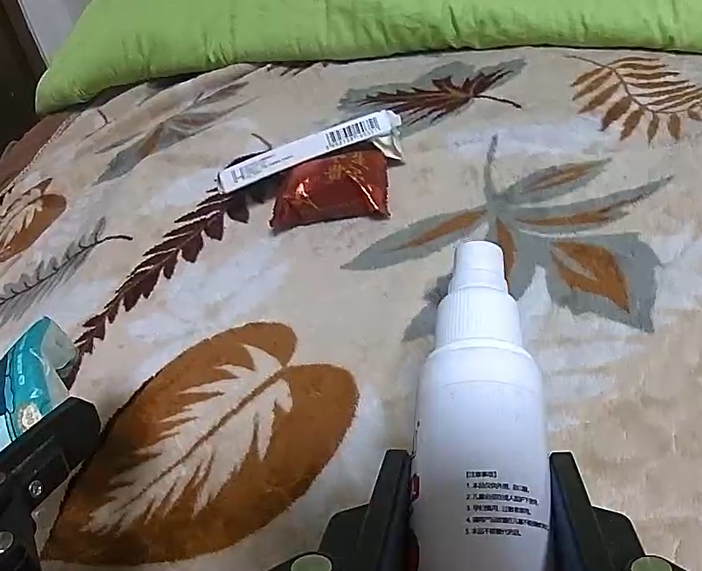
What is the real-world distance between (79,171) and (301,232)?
0.327 meters

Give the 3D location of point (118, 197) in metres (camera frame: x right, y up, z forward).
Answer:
(-0.191, 0.072, 0.403)

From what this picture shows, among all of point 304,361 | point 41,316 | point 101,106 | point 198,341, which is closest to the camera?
point 304,361

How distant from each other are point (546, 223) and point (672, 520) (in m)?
0.165

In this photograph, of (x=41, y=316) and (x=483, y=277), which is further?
(x=41, y=316)

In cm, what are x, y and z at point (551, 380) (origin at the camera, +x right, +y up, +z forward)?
(7.6, -3.6, 19.2)

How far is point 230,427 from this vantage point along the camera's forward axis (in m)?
0.221

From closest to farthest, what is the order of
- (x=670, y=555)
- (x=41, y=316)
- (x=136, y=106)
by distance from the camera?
(x=670, y=555) < (x=41, y=316) < (x=136, y=106)

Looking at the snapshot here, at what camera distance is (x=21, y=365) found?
15.7 centimetres

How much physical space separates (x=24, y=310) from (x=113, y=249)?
0.090 metres

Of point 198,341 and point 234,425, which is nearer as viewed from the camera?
point 234,425

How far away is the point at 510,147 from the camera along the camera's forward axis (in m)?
0.314

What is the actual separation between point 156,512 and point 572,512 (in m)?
0.175

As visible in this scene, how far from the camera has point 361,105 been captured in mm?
424

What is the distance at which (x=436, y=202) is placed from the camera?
0.974 feet

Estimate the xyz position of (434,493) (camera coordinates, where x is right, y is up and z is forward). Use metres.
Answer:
(0.015, -0.039, 0.096)

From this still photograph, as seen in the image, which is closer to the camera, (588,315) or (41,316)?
(588,315)

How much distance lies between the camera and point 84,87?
626mm

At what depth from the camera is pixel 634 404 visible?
0.171 meters

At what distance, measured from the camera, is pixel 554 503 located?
9.4 centimetres

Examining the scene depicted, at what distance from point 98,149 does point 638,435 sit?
0.558m

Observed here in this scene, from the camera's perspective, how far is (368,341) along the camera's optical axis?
0.234 meters

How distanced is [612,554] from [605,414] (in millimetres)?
111
